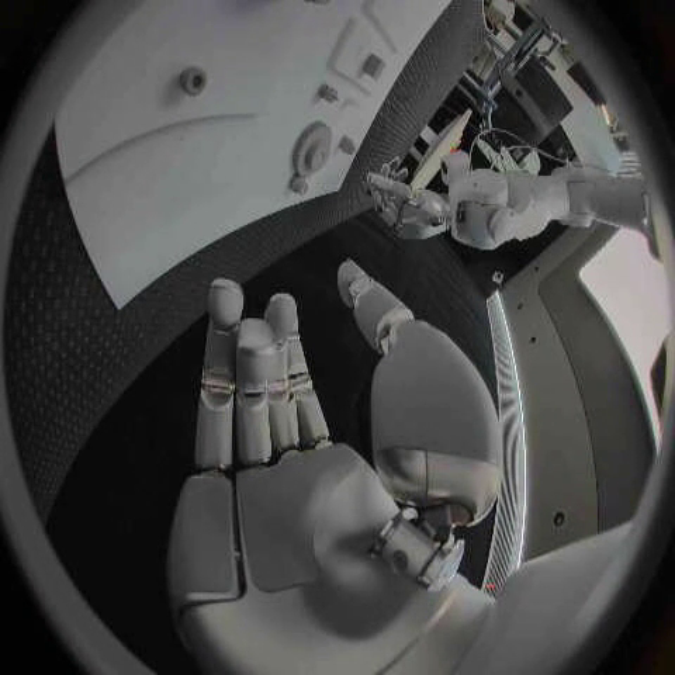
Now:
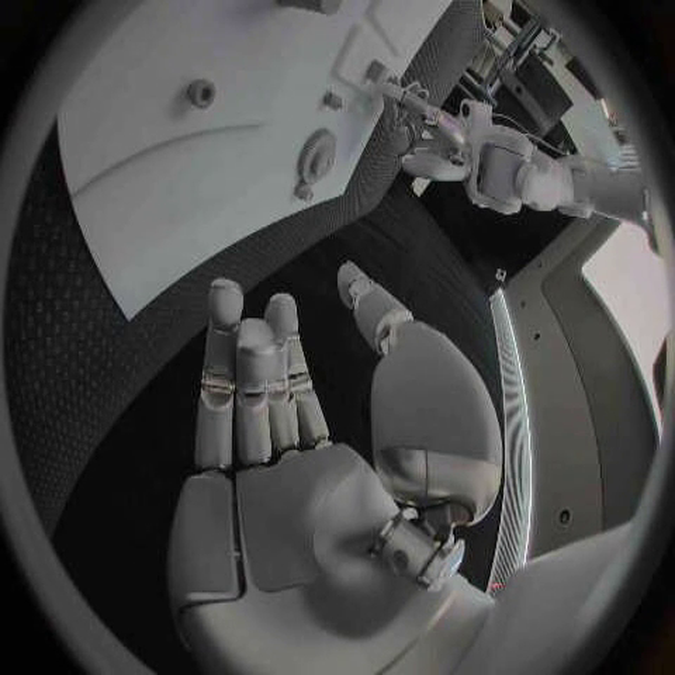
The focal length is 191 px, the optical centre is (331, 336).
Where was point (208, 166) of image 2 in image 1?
[202, 156]
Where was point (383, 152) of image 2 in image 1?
[381, 149]
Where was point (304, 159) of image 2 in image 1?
[299, 152]
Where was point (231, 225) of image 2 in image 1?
[225, 216]
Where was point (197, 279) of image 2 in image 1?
[189, 268]
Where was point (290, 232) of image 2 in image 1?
[285, 226]
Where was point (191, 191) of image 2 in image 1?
[185, 180]
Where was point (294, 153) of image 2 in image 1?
[289, 146]
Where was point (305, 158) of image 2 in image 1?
[300, 151]
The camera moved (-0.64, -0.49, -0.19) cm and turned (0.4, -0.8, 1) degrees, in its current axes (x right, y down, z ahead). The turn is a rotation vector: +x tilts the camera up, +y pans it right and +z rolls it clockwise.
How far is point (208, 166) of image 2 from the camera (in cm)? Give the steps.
Match in image 1: (202, 156)
Lens distortion: too large to triangulate
Depth by eye ≈ 10.2 cm
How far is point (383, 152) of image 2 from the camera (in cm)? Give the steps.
Match in image 1: (381, 149)
Lens distortion: too large to triangulate
Depth by eye ≈ 36.9 cm
